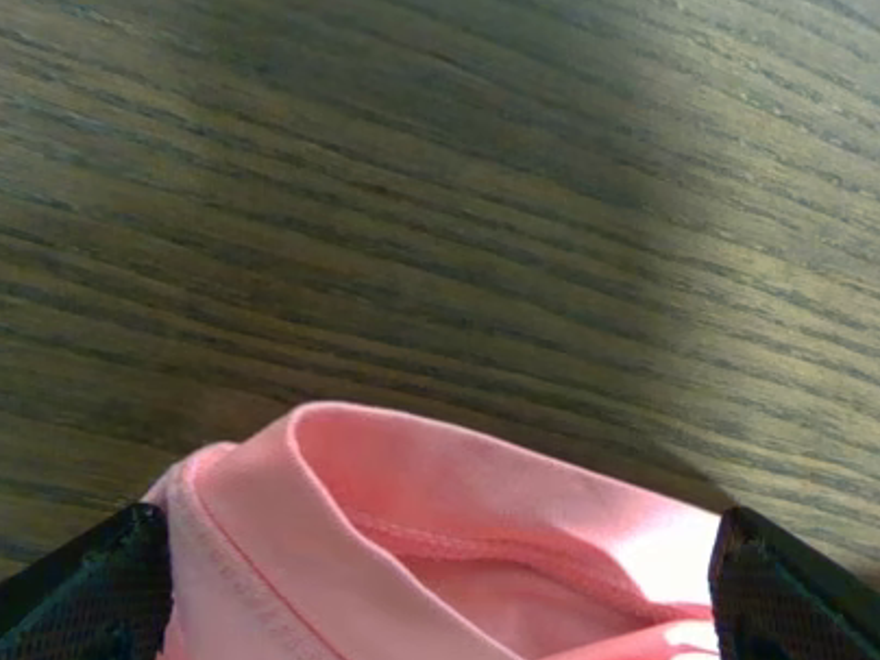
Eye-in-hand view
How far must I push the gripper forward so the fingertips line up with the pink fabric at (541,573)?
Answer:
0.6 inches
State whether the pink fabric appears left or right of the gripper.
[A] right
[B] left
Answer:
[A]
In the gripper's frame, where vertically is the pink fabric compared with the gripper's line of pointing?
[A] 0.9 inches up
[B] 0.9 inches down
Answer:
[B]
